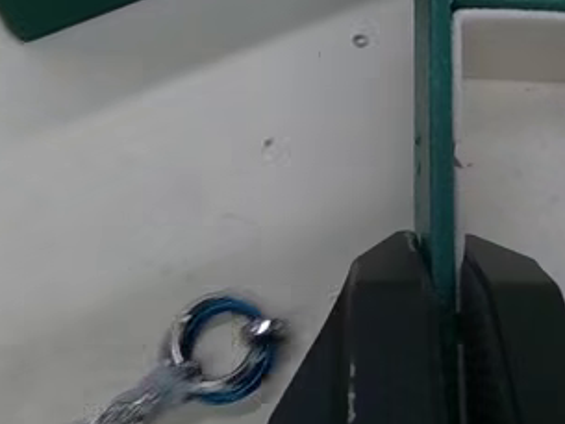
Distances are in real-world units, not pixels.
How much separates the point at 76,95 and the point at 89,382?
0.069 m

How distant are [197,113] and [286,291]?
49mm

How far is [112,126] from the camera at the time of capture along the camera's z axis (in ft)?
0.579

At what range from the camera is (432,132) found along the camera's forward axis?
9.6cm

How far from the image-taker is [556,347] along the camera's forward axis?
0.220ft

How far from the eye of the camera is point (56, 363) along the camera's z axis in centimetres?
15.7

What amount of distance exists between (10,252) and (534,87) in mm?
117

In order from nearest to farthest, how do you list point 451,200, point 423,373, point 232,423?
1. point 423,373
2. point 451,200
3. point 232,423

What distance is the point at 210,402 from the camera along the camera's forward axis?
149mm

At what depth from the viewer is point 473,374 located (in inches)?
2.94

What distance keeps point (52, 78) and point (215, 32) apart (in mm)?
41

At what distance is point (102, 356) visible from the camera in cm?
15.7

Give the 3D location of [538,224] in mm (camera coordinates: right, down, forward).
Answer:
(39, 2, 106)

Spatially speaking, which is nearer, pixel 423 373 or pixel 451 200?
pixel 423 373

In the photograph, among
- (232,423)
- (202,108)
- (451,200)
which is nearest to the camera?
(451,200)

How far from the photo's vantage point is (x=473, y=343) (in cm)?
7.6

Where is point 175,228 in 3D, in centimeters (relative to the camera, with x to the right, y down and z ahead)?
(-2.3, 0.4, 16.5)

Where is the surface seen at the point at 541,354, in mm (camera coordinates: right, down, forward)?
(24, 14, 67)

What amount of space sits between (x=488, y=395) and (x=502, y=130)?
56mm

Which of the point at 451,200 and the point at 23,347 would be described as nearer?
the point at 451,200

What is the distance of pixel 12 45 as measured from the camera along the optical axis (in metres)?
0.190

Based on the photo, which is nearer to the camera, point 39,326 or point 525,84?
point 525,84

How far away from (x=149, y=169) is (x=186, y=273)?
0.087ft
